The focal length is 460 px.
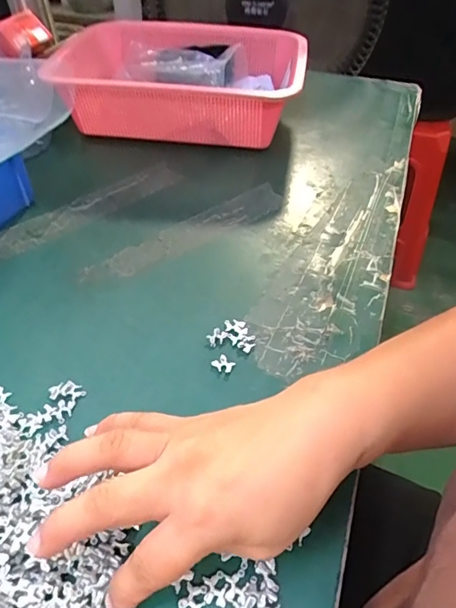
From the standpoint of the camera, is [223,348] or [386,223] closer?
[223,348]

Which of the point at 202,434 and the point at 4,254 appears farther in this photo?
the point at 4,254

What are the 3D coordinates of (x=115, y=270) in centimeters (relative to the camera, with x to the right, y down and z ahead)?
(-10.0, -3.0, 40.7)

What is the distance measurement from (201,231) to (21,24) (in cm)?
37.0

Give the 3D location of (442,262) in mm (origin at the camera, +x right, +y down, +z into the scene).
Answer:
(735, -141, 1573)

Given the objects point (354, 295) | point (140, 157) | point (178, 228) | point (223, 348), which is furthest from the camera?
point (140, 157)

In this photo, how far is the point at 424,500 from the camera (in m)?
0.429

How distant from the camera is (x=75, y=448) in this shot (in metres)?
0.225

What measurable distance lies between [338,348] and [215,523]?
0.189m

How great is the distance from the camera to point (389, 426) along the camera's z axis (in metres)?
0.232

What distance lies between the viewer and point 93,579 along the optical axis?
0.773 feet

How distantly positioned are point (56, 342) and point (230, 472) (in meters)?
0.202

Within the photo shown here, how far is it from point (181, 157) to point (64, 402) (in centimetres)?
33.7

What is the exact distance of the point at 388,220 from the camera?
0.469 meters

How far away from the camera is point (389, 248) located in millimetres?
438

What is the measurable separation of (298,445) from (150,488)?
7.1 centimetres

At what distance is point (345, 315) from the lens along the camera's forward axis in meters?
0.374

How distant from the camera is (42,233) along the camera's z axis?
443 millimetres

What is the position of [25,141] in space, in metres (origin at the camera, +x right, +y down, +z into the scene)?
(-0.180, -0.145, 0.409)

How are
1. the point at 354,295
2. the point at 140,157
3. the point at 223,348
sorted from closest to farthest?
1. the point at 223,348
2. the point at 354,295
3. the point at 140,157

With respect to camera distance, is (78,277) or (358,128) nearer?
(78,277)

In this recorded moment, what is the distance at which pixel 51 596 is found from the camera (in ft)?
0.746

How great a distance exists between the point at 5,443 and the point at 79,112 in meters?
0.406
